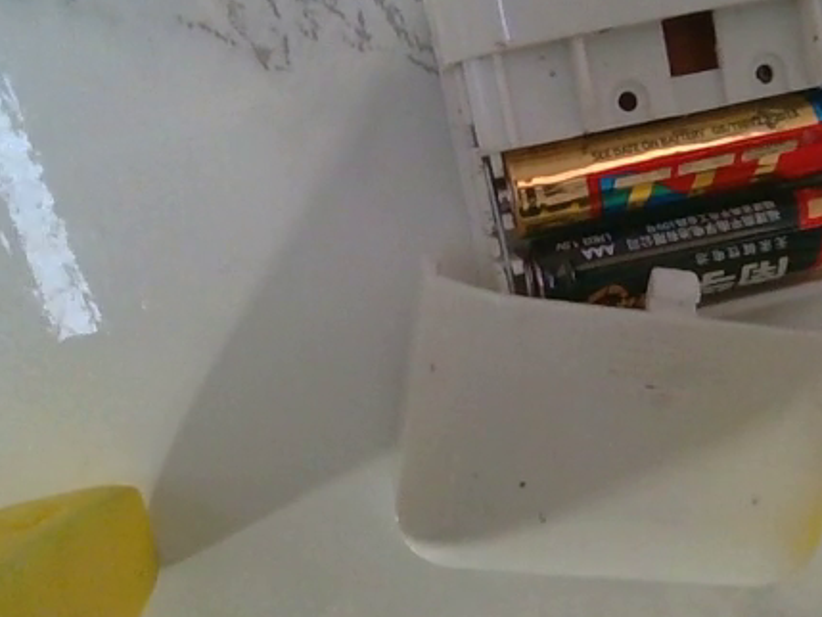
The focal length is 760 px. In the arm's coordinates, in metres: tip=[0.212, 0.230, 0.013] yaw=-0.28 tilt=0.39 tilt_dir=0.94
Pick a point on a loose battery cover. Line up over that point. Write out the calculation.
Loose battery cover: at (631, 426)
Spot straight below the gripper: (491, 521)
Error right in the picture ≈ 0.013 m
Error up in the picture ≈ 0.015 m
Picture right, in the arm's axes = (cos(yaw), sin(yaw)) = (cos(-0.28), sin(-0.28)) = (0.961, -0.276)
Picture up, in the arm's axes = (-sin(yaw), cos(yaw)) = (0.276, 0.961)
Move = error right × picture right + error up × picture up = 0.013 × (0.961, -0.276) + 0.015 × (0.276, 0.961) = (0.017, 0.011) m
New position = tip + move = (0.212, 0.230) + (0.017, 0.011) = (0.229, 0.241) m
Length of the move = √(0.017² + 0.011²) = 0.02025 m
Lined up before the move (within 0.02 m)? 0.02025 ≥ 0.02, so no
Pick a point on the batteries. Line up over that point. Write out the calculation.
Batteries: at (698, 177)
Spot straight below the gripper: (491, 521)
Error right in the picture ≈ 0.021 m
Error up in the picture ≈ 0.042 m
Picture right, in the arm's axes = (cos(yaw), sin(yaw)) = (cos(-0.28), sin(-0.28)) = (0.961, -0.276)
Picture up, in the arm's axes = (-sin(yaw), cos(yaw)) = (0.276, 0.961)
Move = error right × picture right + error up × picture up = 0.021 × (0.961, -0.276) + 0.042 × (0.276, 0.961) = (0.032, 0.035) m
New position = tip + move = (0.212, 0.230) + (0.032, 0.035) = (0.244, 0.265) m
Length of the move = √(0.032² + 0.035²) = 0.047 m
Lined up before the move (within 0.02 m)? 0.047 ≥ 0.02, so no
